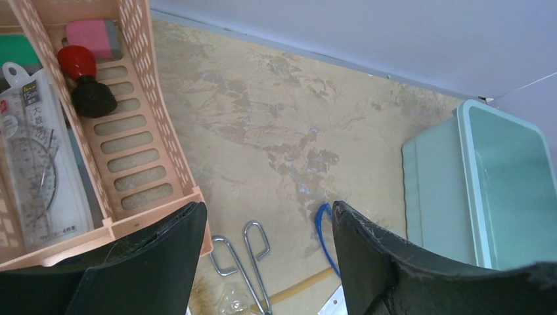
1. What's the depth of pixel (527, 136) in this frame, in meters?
0.490
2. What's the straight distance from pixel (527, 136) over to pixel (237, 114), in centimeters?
50.2
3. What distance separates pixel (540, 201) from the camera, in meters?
0.473
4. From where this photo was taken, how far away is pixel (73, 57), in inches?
12.2
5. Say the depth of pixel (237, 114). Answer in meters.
0.417
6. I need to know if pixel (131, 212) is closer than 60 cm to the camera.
yes
